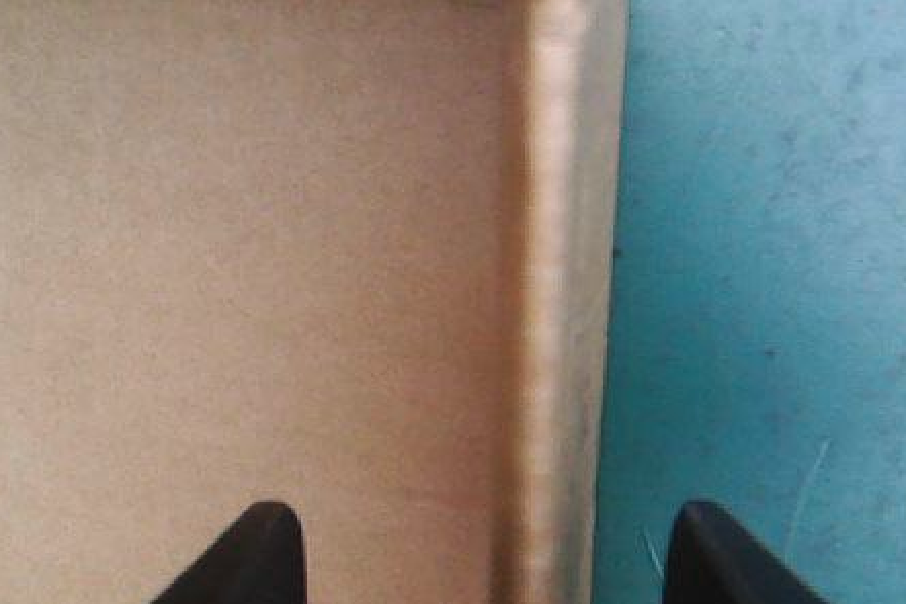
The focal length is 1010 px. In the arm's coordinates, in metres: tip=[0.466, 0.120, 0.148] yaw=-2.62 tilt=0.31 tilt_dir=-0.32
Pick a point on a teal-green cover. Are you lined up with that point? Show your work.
Teal-green cover: at (868, 316)
Where the gripper would land: (547, 443)
Gap right in the image ≈ 0.053 m
Gap up in the image ≈ 0.026 m
Image right, in the arm's axes = (cos(yaw), sin(yaw)) = (cos(-2.62), sin(-2.62)) = (-0.867, -0.498)
Image up, in the arm's axes = (-sin(yaw), cos(yaw)) = (0.498, -0.867)
Move = gap right × image right + gap up × image up = 0.053 × (-0.867, -0.498) + 0.026 × (0.498, -0.867) = (-0.033, -0.049) m
Goal = tip + move = (0.466, 0.120) + (-0.033, -0.049) = (0.433, 0.071) m
Distance to move = √((-0.033)² + (-0.049)²) = 0.059 m
Lined up (within 0.02 m)? 0.059 ≥ 0.02, so no
